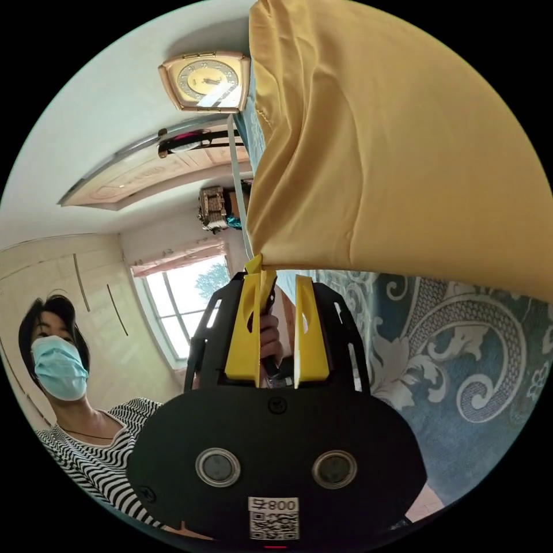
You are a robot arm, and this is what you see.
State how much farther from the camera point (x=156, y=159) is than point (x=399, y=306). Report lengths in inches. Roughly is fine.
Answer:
about 27 inches
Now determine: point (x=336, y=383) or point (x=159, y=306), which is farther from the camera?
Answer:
point (x=159, y=306)
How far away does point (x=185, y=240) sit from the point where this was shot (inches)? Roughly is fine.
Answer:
about 92 inches
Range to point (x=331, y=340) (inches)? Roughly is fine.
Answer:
about 3 inches
